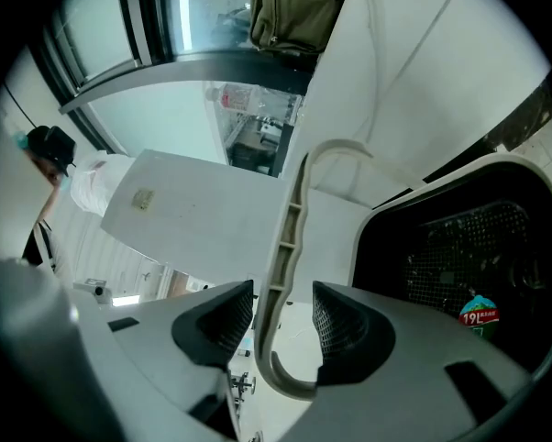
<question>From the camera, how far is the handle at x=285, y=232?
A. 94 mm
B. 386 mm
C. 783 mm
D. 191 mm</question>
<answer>A. 94 mm</answer>
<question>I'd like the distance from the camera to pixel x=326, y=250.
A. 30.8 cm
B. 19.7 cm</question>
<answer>A. 30.8 cm</answer>
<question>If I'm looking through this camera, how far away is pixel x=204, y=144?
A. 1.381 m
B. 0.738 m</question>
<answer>B. 0.738 m</answer>
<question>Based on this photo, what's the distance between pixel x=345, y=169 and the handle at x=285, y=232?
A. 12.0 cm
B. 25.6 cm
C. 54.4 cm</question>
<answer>B. 25.6 cm</answer>
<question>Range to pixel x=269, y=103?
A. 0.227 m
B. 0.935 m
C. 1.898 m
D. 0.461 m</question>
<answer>A. 0.227 m</answer>
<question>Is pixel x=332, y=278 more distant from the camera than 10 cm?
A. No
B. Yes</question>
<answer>B. Yes</answer>
